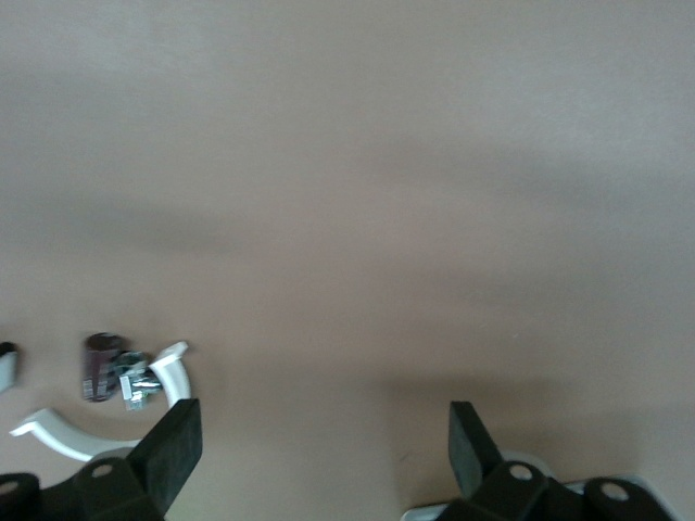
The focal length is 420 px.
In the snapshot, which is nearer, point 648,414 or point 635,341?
point 635,341

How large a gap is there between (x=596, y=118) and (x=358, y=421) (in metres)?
0.36

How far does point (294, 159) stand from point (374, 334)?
0.594ft

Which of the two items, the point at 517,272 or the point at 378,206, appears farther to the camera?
the point at 517,272

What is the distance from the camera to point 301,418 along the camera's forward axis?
1.458 ft

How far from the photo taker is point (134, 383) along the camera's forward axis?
40.2 centimetres

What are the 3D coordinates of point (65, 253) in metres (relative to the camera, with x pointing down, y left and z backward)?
(-0.010, 0.254, -0.372)

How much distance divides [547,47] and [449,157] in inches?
4.30

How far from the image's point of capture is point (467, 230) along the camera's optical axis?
0.37 meters

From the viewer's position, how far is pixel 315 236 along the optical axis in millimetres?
372

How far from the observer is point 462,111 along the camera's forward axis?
0.34 m

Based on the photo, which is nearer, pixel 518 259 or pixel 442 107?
pixel 442 107

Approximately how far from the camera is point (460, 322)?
16.03 inches

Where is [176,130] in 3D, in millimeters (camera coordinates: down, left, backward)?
(-108, 140, -337)

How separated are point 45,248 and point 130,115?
14.7 cm

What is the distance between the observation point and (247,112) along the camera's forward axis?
0.33 m

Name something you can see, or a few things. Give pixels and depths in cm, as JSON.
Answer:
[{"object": "small dark cylinder", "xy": [101, 366], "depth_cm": 38.8}]

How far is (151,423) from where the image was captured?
44.3cm
